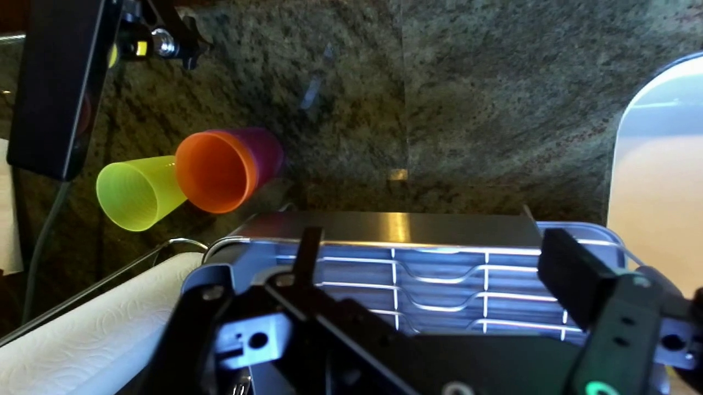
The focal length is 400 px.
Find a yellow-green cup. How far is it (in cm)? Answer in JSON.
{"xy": [140, 195], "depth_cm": 47.6}
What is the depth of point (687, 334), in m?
0.111
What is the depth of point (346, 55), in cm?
40.7
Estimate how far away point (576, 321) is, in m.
0.134
